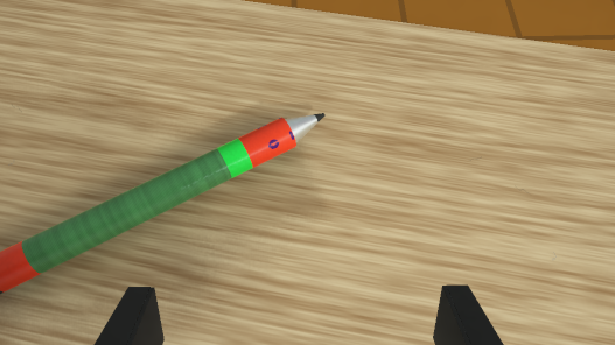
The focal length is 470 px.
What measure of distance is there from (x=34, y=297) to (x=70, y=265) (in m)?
0.014

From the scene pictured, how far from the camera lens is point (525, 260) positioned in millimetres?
158

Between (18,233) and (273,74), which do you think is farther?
(273,74)

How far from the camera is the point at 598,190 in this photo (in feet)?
0.559

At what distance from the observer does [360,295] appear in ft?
0.500

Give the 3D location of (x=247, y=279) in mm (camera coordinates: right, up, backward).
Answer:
(-20, -35, -154)

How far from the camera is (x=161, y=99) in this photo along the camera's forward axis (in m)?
0.188

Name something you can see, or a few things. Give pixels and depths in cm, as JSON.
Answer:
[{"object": "marker", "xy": [120, 213], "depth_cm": 15.3}]

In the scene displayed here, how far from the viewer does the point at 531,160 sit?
6.93 inches

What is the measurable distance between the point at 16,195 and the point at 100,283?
49 millimetres

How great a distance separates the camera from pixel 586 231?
0.535ft

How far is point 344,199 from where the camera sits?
6.61 inches

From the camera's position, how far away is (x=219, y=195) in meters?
0.169

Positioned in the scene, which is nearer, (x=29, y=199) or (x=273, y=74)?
(x=29, y=199)

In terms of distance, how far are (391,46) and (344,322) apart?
11.8 centimetres

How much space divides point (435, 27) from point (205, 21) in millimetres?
102

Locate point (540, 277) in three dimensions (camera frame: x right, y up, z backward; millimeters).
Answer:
(78, -35, -155)
